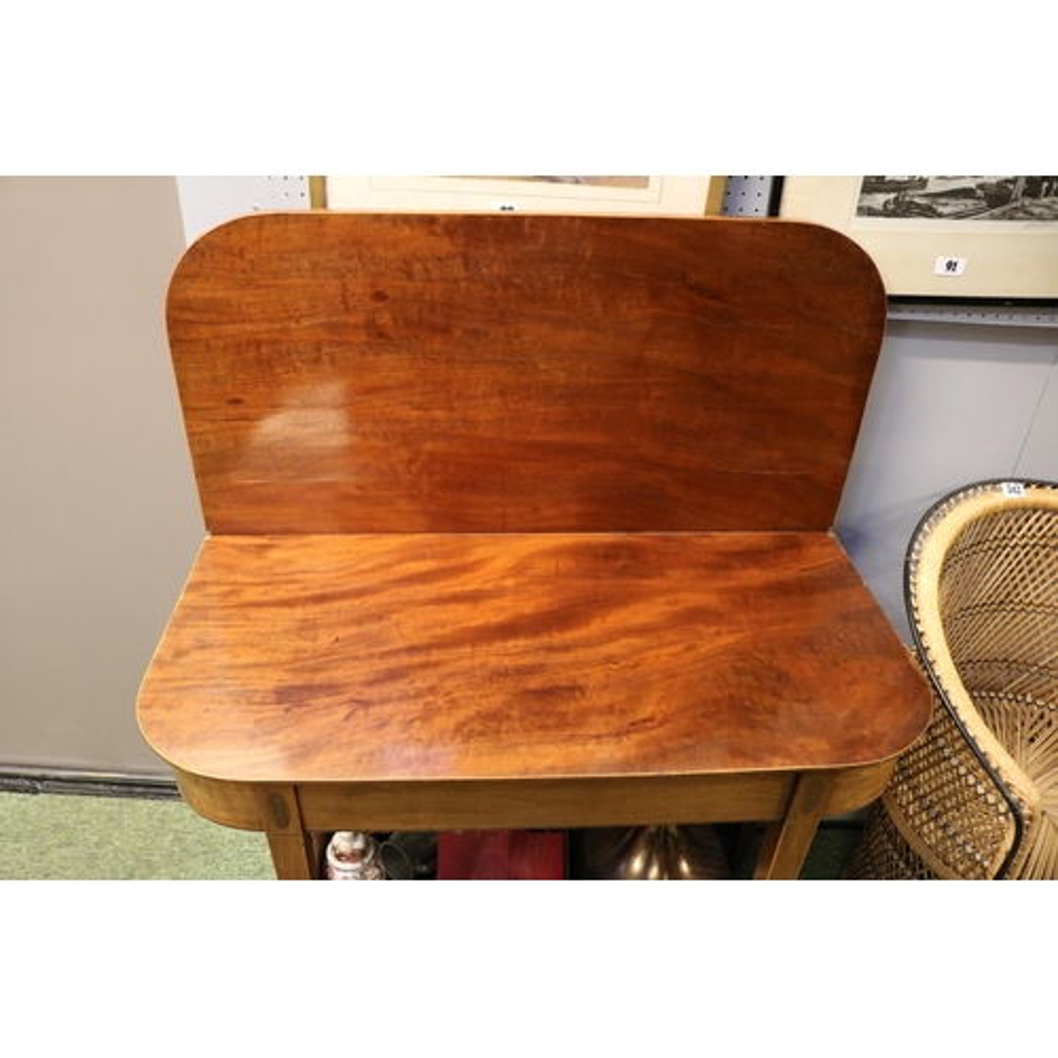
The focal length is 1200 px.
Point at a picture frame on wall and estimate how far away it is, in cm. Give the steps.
Pixel: (532, 193)
Edges: (329, 193), (722, 193)
Apparent size = 722 - 329 = 393 px
True size ≈ 56.3 cm
Depth = focal length · true size / apparent size = 1200 · 56.3 / 393 = 171.9 cm
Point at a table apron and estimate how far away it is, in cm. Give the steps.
Pixel: (532, 798)
Edges: (189, 805), (881, 792)
Apparent size = √((881 - 189)² + (805 - 792)²) = 692 px
True size ≈ 86.3 cm
Depth = focal length · true size / apparent size = 1200 · 86.3 / 692 = 149.7 cm
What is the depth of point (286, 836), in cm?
152.3
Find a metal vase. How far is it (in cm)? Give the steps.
Pixel: (654, 853)
Edges: (582, 849), (726, 858)
Apparent size = √((726 - 582)² + (858 - 849)²) = 144 px
True size ≈ 25.4 cm
Depth = focal length · true size / apparent size = 1200 · 25.4 / 144 = 211.7 cm
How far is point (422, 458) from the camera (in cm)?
177.0
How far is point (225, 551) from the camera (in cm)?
177.3
